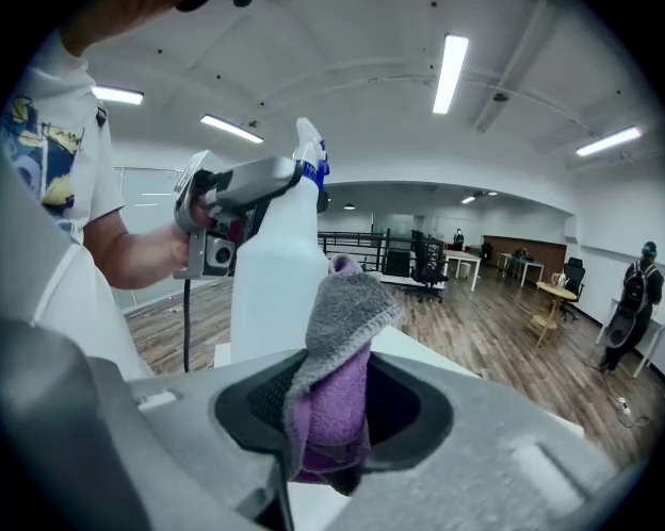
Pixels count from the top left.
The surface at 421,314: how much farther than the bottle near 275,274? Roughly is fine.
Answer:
about 190 cm
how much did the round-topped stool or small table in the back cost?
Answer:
Can't tell its price from a photo.
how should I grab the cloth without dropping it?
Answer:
Pinch it firmly across a thick folded part, since it's soft and can slip or sag.
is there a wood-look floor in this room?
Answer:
Yes, there is.
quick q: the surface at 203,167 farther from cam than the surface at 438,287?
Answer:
no
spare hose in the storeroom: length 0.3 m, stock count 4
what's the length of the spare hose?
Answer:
The spare hose is 0.3 m long.
